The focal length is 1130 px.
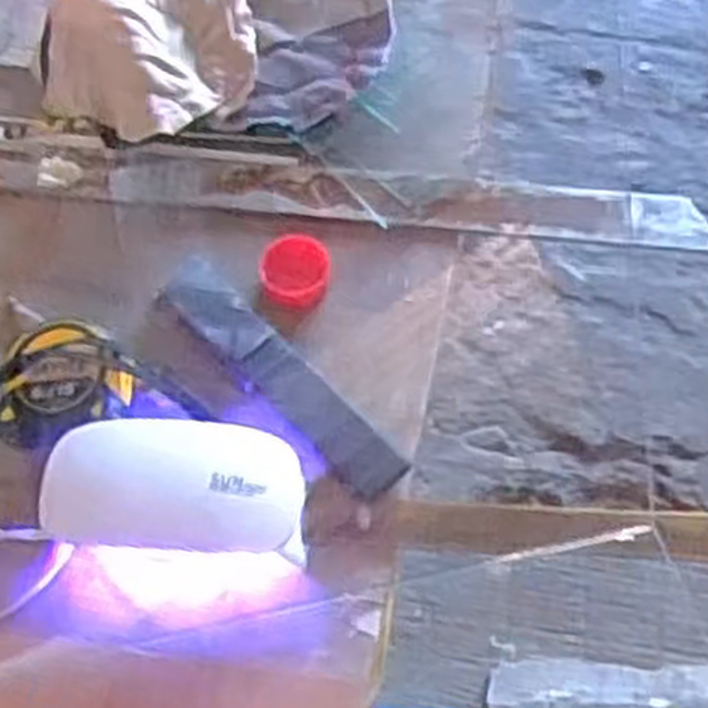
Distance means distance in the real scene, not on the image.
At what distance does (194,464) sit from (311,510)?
3.02 inches

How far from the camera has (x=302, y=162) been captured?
710 mm

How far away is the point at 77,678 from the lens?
1.839 ft

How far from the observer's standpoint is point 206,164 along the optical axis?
71.2 centimetres

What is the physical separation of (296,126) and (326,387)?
184 mm

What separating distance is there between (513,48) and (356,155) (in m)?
1.151

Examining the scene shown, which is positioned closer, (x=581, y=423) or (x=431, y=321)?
(x=431, y=321)

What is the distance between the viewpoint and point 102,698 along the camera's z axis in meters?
0.555

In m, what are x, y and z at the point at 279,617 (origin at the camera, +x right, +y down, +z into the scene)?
(-0.037, 0.131, 0.574)

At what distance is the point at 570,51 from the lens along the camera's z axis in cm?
179.8

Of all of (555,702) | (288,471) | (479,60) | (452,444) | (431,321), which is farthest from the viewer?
(452,444)

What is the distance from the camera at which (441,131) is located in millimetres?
729

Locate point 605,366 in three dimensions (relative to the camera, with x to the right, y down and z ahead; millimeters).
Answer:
(336, 16, 1527)

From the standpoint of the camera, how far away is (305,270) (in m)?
0.664

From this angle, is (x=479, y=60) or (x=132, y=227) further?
(x=479, y=60)

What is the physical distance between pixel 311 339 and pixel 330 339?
0.037 ft

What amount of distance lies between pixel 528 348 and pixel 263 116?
2.918 ft

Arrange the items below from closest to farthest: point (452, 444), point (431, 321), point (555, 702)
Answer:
point (431, 321), point (555, 702), point (452, 444)

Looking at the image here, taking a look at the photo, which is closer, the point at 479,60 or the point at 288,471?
the point at 288,471

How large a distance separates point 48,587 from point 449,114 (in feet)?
1.255

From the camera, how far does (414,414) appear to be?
0.623 metres

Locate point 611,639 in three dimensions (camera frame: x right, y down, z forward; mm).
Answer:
(295, 327, 1331)

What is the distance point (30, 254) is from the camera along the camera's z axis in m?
0.680
